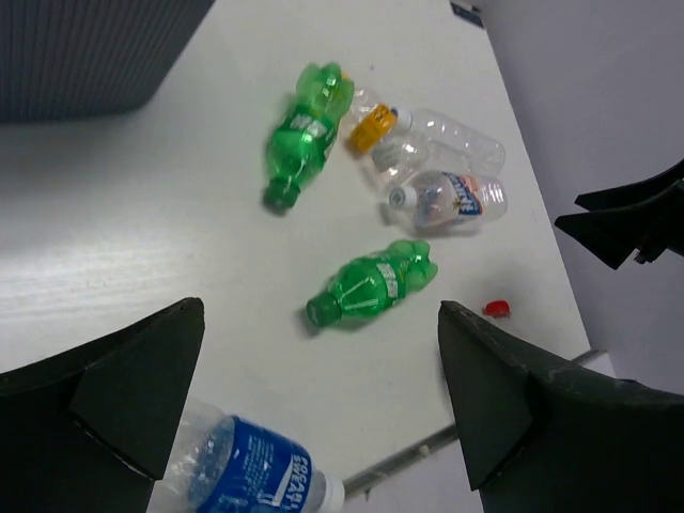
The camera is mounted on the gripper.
How far is it from the spot at pixel (214, 107) over to the blue-labelled bottle at (241, 465) (metres)? 0.322 meters
Is it the spot at pixel (214, 107) or the blue-labelled bottle at (241, 465) that's farther from the camera? the spot at pixel (214, 107)
Find the depth of the spot at pixel (393, 82). (in metres) 0.604 meters
Find the real distance, not the image one, between the spot at pixel (565, 449) and the spot at pixel (653, 248). (in metres) 0.462 meters
